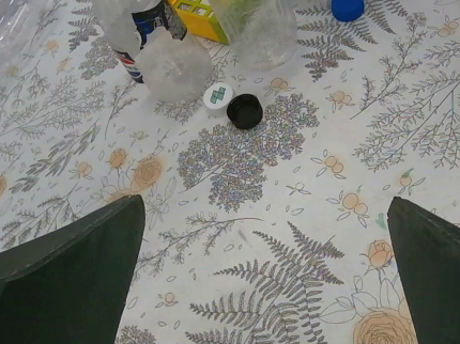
Straight-line range from the fingertips to the black cap near (246, 111): 23 centimeters.
The distance separating the white cap near (217, 95) from the fingertips is 24 centimeters.
Lining my fingers up with the blue cap near (347, 4) takes a sideways move of 7 centimeters right.
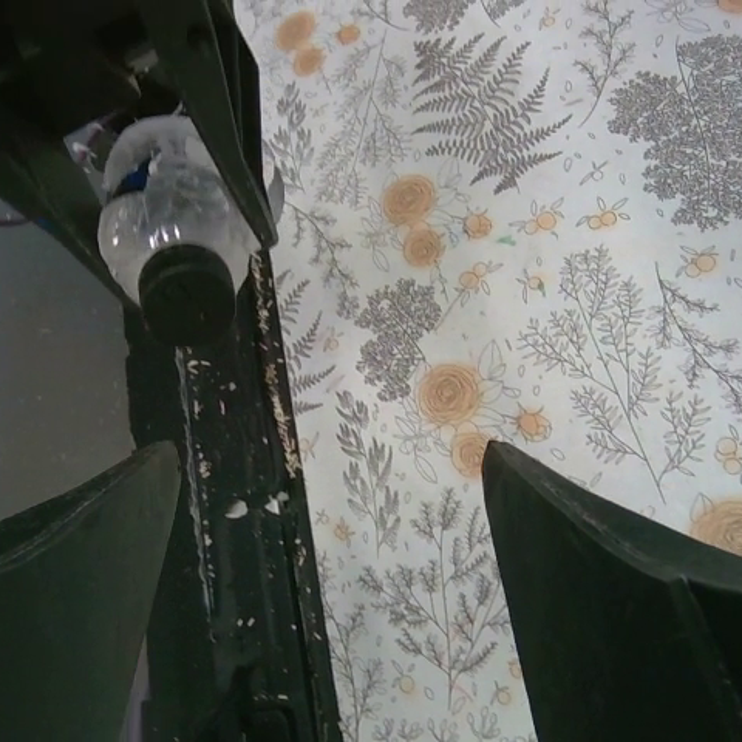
Straight-line range from the fingertips to the held bottle: 11 centimeters.
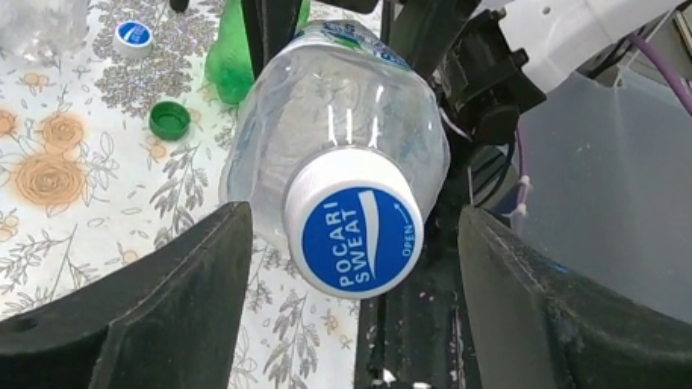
Straight-line range from the fingertips to the loose green screw cap: 35 centimeters.
